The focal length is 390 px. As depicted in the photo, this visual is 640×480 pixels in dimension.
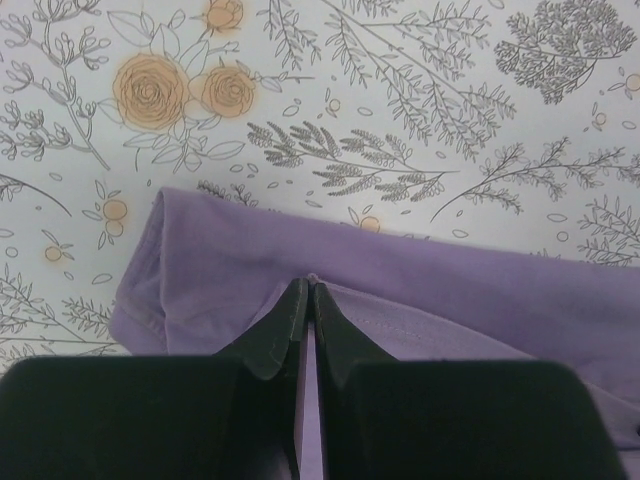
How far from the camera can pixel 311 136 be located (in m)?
0.209

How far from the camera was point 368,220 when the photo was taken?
0.215 meters

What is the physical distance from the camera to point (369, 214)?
0.215 meters

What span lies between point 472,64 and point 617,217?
11.9 centimetres

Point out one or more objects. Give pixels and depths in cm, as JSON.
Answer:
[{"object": "lavender t-shirt", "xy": [420, 301], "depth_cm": 21.4}]

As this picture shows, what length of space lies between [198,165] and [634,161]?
0.788 feet

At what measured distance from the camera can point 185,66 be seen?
0.204 meters

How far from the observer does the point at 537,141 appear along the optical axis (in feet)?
0.698

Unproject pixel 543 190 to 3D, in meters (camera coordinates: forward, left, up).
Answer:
(0.216, -0.128, 0.030)

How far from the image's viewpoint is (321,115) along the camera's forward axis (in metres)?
0.208

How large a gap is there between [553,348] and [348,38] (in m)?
0.203

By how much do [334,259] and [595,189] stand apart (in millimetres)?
152

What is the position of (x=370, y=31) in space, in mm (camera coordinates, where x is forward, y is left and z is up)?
(204, -31, 111)

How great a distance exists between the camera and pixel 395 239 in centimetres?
21.4

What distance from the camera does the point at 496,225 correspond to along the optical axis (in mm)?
217
